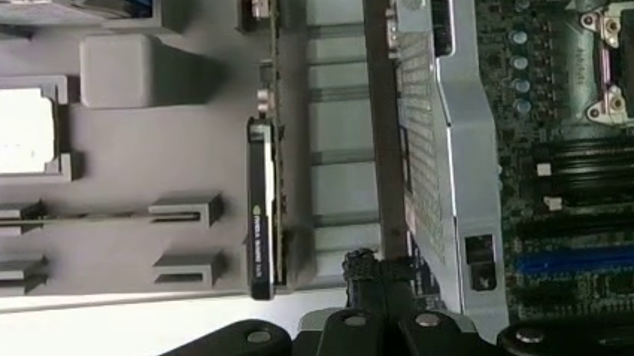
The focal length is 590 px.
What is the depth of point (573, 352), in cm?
9.8
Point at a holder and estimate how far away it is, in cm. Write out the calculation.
Location: (117, 73)
Edge pixels: (152, 35), (155, 106)
Apparent size = sqrt((155 - 152)**2 + (106 - 35)**2) = 71 px
Actual size ~ 2.8 cm
Distance = focal length * actual size / apparent size = 590 * 2.8 / 71 = 23.3 cm
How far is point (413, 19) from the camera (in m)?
0.217
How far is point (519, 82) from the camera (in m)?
0.347
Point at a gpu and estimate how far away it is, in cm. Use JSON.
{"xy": [262, 212], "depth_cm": 29.1}
